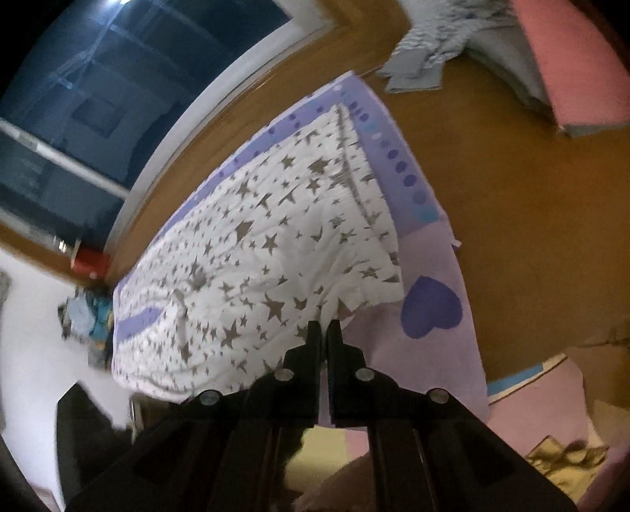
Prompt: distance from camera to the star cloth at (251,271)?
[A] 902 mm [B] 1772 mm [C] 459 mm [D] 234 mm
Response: [D]

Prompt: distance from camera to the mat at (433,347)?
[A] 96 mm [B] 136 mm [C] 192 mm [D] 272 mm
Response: [B]

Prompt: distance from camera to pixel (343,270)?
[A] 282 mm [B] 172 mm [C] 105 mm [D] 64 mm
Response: [B]

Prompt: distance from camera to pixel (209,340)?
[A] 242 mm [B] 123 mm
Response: [A]

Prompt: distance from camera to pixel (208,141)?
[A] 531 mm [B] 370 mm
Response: [B]

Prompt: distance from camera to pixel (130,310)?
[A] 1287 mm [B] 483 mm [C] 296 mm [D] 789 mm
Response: [B]

